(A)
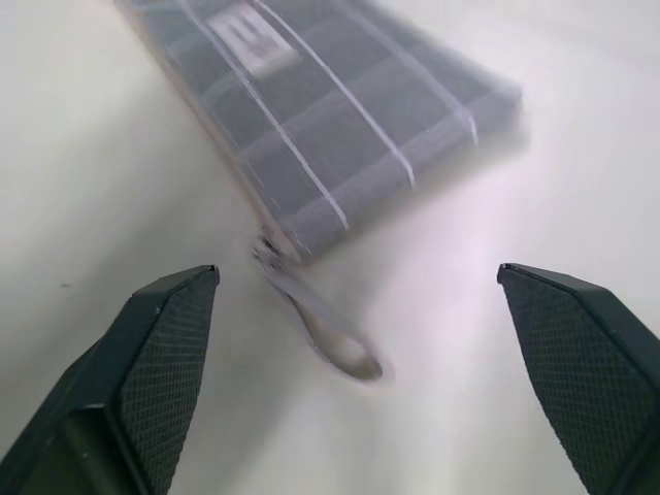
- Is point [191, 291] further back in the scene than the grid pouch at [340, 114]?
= nope
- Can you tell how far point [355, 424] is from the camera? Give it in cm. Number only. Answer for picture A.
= 13.9
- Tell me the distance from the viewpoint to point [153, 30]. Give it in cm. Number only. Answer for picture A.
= 23.4
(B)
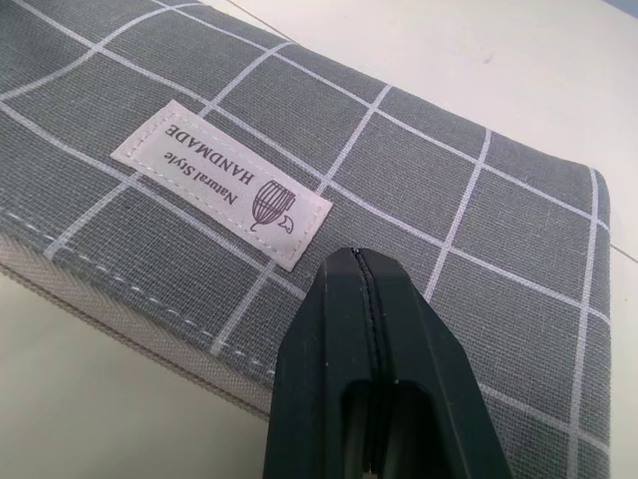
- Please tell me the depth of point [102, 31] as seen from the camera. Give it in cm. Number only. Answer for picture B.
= 12.4
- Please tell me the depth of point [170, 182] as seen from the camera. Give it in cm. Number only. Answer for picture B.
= 10.1
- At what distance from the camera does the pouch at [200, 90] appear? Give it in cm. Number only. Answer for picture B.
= 12.1
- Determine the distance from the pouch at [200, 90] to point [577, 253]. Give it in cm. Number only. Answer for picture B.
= 12.7
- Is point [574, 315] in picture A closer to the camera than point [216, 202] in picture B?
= yep
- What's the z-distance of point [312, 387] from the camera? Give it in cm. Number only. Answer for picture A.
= 14.2
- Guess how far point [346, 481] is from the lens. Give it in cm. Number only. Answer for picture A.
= 13.2
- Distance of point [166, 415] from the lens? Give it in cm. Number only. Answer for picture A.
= 6.8
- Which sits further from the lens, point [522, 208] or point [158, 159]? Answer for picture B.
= point [522, 208]
